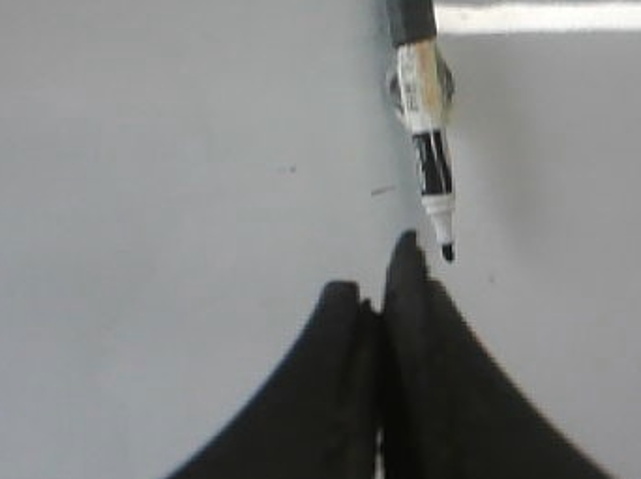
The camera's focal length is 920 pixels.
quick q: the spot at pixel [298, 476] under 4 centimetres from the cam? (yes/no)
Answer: no
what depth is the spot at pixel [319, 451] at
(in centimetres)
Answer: It's about 8.0 centimetres away.
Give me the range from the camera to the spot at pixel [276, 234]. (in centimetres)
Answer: Depth: 42.0 centimetres.
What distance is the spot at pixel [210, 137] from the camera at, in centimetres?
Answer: Around 41.4 centimetres.
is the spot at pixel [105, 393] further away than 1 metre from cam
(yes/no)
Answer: no
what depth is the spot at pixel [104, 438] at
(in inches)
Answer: Looks like 17.4 inches.
